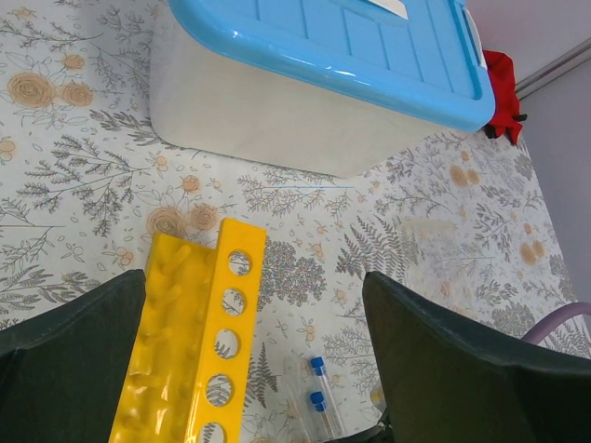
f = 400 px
Measured against the claw, the blue lid located at (394,60) lies right.
Along where the gripper points, the separation between its tips and the blue lid located at (394,60) is 25.3 cm.
